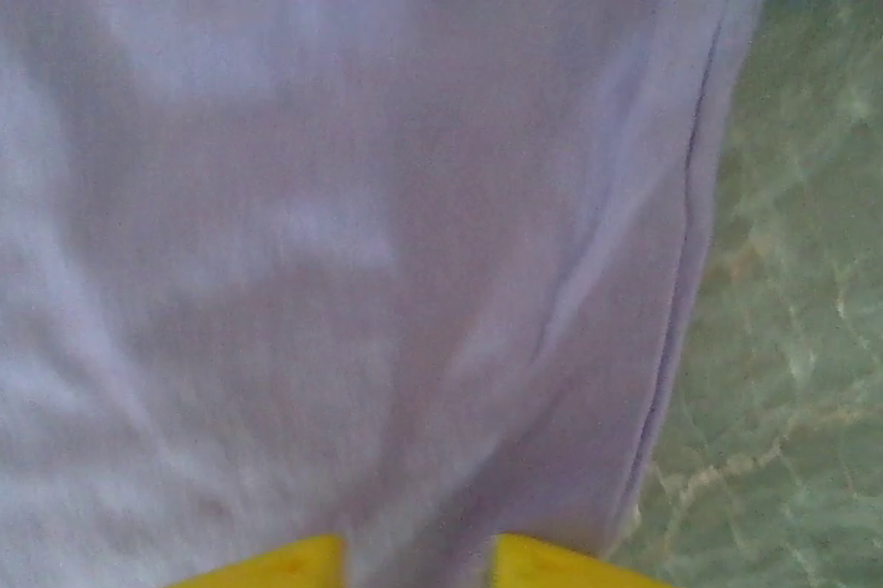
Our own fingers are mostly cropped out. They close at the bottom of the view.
the grey cloth at (304, 267) lateral side relative to the gripper = Left
tool tip to the grey cloth at (304, 267) along axis = 1.7cm
EE vertical move in image to aim at the grey cloth at (304, 267) = Up
